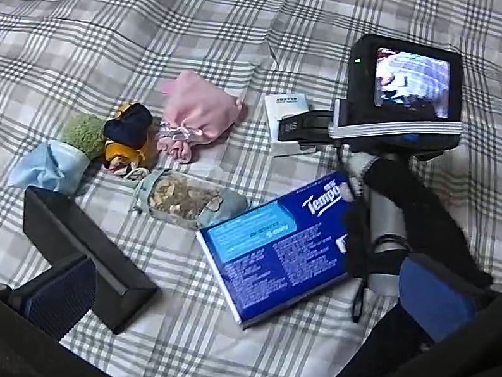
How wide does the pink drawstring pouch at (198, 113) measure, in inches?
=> Looks like 2.9 in.
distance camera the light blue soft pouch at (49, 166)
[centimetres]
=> Maybe 48.5 cm.
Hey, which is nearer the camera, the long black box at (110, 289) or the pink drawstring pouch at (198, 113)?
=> Going with the long black box.
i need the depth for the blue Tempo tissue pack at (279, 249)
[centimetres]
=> 41.7 cm from the camera.
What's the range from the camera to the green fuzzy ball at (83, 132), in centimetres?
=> Looks like 52.3 cm.
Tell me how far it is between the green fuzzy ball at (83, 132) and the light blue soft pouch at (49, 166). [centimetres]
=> 6.0 cm
